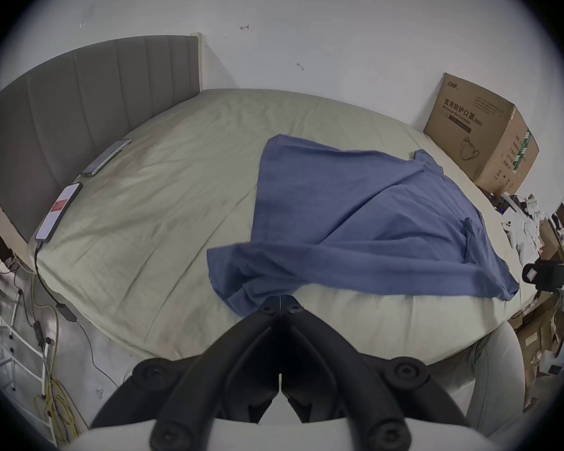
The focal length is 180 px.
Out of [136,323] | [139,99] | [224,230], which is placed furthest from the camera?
[139,99]

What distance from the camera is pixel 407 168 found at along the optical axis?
38.6 cm

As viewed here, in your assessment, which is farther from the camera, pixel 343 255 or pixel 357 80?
pixel 357 80

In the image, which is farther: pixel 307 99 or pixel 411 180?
pixel 307 99

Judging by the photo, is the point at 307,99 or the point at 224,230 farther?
the point at 307,99

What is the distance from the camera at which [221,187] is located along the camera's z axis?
0.276 metres

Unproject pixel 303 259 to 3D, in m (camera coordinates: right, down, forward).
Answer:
(0.025, 0.039, 0.207)

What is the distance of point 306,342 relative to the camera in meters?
0.069

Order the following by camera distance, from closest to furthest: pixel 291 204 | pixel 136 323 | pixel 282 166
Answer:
1. pixel 136 323
2. pixel 291 204
3. pixel 282 166

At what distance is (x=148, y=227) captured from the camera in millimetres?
211

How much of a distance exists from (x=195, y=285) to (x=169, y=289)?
3.0 cm

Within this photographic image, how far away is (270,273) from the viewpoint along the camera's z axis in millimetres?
194

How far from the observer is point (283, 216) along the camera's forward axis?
0.824 ft

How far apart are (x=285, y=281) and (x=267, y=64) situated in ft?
3.696

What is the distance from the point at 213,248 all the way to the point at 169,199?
0.121 meters

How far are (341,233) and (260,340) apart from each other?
19.2 cm

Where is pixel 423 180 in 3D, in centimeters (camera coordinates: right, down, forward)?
(36.3, -11.3, 37.2)

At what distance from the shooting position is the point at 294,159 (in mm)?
349

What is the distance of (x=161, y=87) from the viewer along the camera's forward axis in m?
0.502

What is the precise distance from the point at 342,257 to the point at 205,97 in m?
0.940

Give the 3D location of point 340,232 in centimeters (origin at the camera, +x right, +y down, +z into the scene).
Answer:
(7.8, 1.0, 23.8)

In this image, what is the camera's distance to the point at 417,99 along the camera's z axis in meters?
0.786

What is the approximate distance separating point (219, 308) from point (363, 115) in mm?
963
